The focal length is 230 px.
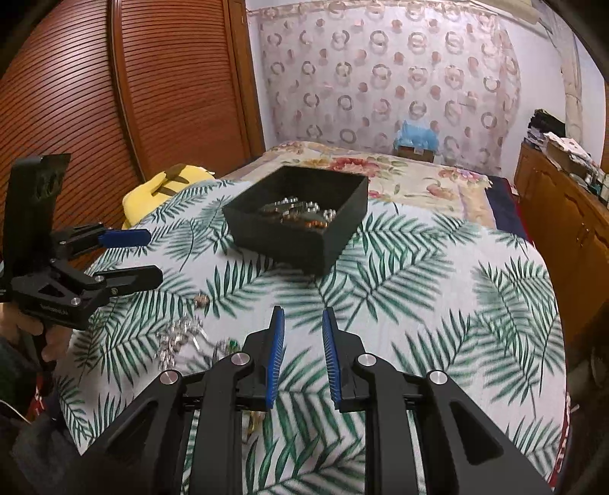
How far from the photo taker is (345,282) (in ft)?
0.737

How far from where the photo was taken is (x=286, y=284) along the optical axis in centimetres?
23.2

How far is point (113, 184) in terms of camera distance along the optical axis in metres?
0.677

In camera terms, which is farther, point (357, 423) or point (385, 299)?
point (385, 299)

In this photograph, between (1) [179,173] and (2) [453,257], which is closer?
(2) [453,257]

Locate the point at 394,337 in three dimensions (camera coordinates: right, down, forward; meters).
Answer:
(0.075, 0.066, 0.175)

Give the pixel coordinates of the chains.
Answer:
(178, 338)

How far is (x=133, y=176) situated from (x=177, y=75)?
1.653ft

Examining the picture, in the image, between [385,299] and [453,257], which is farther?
[453,257]

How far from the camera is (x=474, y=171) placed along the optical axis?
151.4cm

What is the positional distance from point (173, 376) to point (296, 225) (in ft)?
0.538

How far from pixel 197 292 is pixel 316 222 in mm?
162

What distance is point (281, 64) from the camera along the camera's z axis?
5.338ft

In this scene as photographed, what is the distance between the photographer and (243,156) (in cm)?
132.2

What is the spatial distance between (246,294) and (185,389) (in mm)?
166

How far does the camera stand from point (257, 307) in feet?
0.706

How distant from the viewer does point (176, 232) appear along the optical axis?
13.17 inches

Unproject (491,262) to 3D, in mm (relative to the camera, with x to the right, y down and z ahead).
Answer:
(225, 6, 214)

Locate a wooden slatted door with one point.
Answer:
(109, 96)
